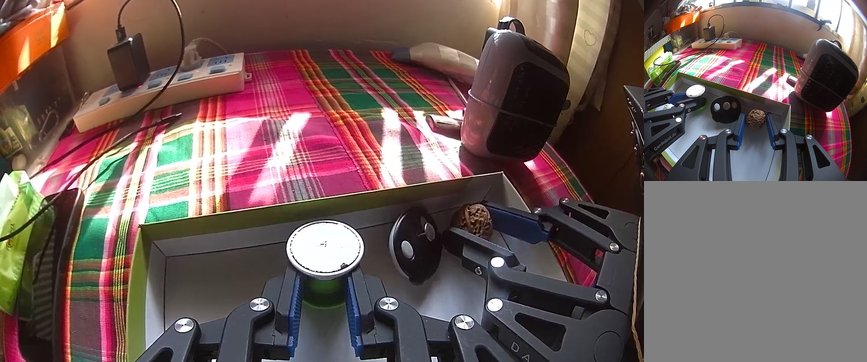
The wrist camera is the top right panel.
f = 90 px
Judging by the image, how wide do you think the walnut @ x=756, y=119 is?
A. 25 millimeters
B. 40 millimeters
A
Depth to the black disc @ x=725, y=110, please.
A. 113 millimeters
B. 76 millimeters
A
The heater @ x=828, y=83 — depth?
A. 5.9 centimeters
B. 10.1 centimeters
B
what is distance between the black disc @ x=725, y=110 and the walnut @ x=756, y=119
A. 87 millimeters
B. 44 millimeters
B
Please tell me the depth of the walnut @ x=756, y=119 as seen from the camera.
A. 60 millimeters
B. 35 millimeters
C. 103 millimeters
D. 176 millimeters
C
